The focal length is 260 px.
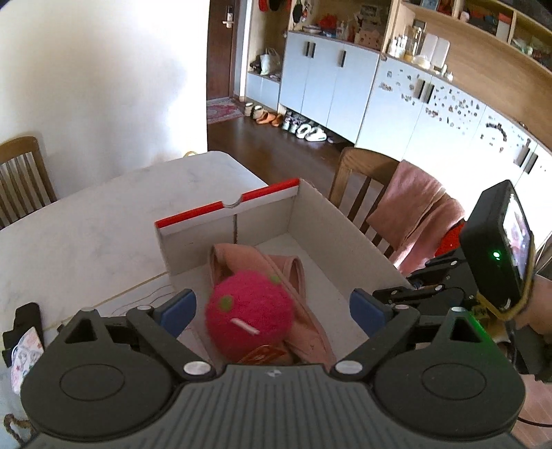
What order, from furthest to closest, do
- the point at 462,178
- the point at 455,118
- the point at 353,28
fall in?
the point at 353,28 → the point at 462,178 → the point at 455,118

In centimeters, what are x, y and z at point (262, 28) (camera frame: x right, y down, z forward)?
(-12.8, -226.2, 224.4)

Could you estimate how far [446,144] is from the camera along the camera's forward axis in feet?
4.45

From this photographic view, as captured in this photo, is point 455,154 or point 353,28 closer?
point 455,154

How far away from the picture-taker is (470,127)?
1.16m

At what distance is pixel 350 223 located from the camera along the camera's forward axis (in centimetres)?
30.1

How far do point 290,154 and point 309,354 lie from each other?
2022 mm

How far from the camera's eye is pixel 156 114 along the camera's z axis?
3.468 ft

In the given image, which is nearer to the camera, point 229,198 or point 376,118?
point 229,198

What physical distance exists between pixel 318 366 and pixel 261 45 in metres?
3.18

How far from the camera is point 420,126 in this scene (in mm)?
1454

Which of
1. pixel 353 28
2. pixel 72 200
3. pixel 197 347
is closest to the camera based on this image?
pixel 197 347

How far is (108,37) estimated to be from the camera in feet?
2.15

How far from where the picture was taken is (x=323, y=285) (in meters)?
0.36

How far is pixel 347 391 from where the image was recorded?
0.169ft

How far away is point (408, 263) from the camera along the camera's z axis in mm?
606

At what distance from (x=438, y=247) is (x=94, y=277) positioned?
0.70 m

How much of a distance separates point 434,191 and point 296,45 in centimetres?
211.4

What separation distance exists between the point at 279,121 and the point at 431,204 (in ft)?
7.29

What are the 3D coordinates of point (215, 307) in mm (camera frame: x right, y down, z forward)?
(-56, 73, 237)

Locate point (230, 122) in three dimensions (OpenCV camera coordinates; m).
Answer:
(-0.439, -1.108, 2.467)

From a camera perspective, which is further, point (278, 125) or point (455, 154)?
point (278, 125)

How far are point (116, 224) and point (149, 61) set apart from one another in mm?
897
